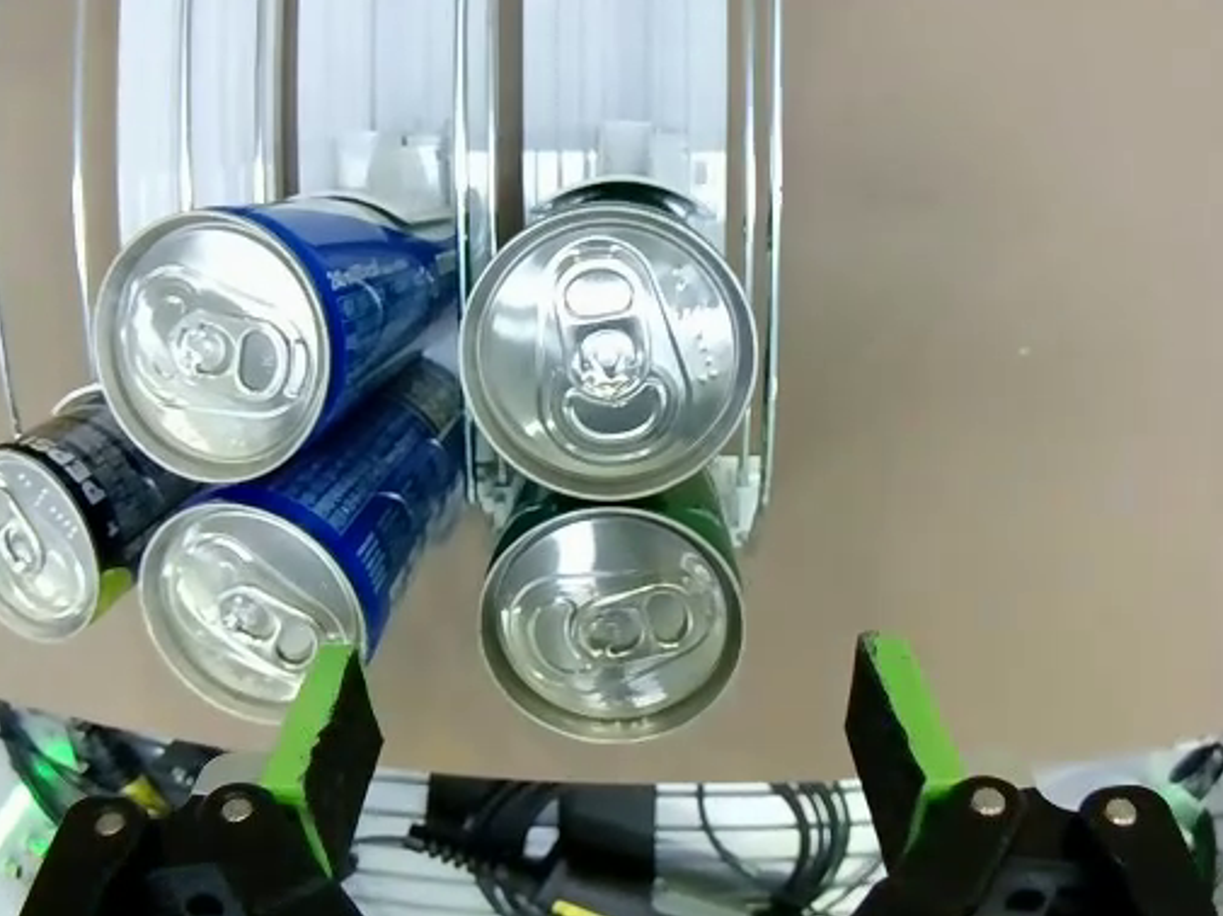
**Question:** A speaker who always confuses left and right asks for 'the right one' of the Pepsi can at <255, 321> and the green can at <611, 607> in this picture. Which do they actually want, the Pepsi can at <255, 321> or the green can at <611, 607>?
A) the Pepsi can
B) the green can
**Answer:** A

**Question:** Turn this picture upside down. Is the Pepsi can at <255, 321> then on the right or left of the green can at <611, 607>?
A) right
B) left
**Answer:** A

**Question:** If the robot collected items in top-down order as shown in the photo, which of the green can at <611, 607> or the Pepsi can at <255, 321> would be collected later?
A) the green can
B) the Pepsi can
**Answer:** A

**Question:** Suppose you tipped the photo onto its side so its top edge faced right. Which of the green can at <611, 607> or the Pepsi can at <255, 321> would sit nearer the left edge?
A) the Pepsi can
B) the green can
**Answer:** B

